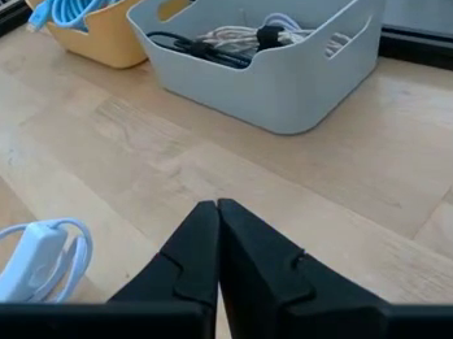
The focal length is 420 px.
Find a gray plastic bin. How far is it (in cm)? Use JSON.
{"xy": [301, 77], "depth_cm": 28.3}
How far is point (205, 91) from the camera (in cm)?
35.3
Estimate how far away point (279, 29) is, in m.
0.374
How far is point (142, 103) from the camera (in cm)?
42.1
